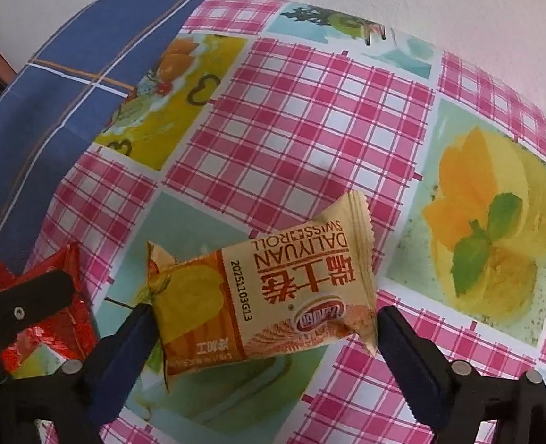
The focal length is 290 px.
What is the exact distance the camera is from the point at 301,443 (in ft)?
0.355

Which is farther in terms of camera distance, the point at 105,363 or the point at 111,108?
the point at 111,108

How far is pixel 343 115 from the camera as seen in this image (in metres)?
0.154

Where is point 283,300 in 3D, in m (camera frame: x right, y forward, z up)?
(0.004, 0.096, -0.027)

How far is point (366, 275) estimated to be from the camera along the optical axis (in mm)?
105

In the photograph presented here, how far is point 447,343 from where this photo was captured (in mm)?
116

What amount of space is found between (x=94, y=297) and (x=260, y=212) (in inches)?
4.13

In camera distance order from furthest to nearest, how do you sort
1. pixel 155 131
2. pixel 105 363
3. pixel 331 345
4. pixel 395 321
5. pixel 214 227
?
pixel 155 131, pixel 214 227, pixel 331 345, pixel 395 321, pixel 105 363

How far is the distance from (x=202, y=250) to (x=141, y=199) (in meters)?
0.049

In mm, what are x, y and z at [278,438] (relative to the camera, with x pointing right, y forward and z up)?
(3, 110, -102)

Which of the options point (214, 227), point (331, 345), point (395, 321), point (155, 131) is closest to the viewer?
point (395, 321)

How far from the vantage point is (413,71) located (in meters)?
0.153

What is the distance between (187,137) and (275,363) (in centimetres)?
13.3

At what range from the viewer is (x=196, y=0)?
8.58 inches

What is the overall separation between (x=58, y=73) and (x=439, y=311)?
1.229 ft

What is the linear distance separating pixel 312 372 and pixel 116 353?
8.6 centimetres

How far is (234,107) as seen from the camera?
0.543 feet

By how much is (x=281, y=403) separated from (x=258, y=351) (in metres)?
0.046

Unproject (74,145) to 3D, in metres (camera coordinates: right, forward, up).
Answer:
(-0.146, 0.173, 0.057)

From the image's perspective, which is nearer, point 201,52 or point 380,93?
point 380,93

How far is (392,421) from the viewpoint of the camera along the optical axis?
107 mm

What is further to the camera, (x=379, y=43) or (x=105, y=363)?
(x=379, y=43)

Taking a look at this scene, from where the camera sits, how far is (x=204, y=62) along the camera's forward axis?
18.0 centimetres
